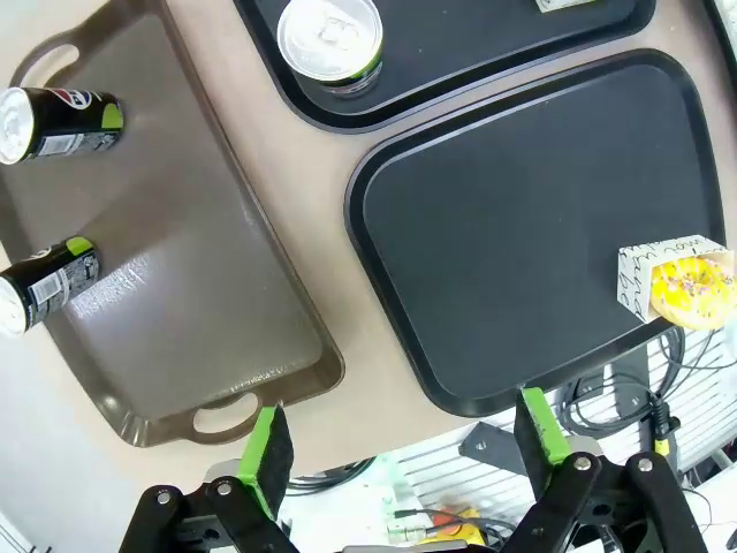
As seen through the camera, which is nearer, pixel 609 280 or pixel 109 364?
pixel 609 280

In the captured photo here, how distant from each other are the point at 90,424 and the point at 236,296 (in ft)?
0.984

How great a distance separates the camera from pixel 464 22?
0.892 ft

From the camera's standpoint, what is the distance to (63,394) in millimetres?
411

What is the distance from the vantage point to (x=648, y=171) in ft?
0.999

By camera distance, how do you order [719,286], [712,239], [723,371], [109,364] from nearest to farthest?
[719,286] → [712,239] → [109,364] → [723,371]

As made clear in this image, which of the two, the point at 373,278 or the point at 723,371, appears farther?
the point at 723,371

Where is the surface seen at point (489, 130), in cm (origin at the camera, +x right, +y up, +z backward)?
(9.5, 11.8, -30.2)

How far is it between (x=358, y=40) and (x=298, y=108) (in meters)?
0.129

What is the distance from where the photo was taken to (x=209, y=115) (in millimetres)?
297

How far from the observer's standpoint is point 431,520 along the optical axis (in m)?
0.629

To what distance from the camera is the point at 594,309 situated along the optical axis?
35.2 centimetres

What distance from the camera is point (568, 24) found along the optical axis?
26.6cm

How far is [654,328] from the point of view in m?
0.353

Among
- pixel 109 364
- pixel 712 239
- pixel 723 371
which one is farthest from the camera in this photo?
pixel 723 371

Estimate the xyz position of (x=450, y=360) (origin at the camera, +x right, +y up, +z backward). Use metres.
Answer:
(0.075, -0.071, -0.372)

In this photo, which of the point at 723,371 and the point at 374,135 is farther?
the point at 723,371

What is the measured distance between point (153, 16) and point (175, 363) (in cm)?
32.3

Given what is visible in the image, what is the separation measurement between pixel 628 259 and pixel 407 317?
0.204 meters

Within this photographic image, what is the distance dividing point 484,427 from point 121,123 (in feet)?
1.950

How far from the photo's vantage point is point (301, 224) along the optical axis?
33.2cm

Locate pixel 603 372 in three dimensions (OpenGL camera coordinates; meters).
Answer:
(0.345, -0.132, -0.535)

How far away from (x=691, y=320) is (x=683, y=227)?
112mm
